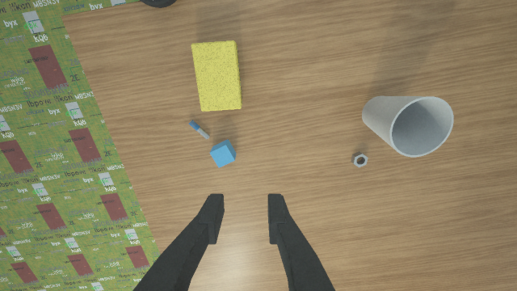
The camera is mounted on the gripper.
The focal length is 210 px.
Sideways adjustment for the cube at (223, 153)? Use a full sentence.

Compared with the fingertips, the cube at (223, 153) sits off to the side by 0.056 metres left.

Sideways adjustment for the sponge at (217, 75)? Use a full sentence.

Compared with the fingertips, the sponge at (217, 75) sits off to the side by 0.057 metres left.

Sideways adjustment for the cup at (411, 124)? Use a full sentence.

Compared with the fingertips, the cup at (411, 124) sits off to the side by 0.263 metres right.

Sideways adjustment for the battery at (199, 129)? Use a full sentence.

Compared with the fingertips, the battery at (199, 129) sits off to the side by 0.103 metres left.

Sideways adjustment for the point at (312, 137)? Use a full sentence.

Compared with the fingertips, the point at (312, 137) sits off to the side by 0.112 metres right.

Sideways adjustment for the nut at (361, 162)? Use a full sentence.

Compared with the fingertips, the nut at (361, 162) sits off to the side by 0.214 metres right.

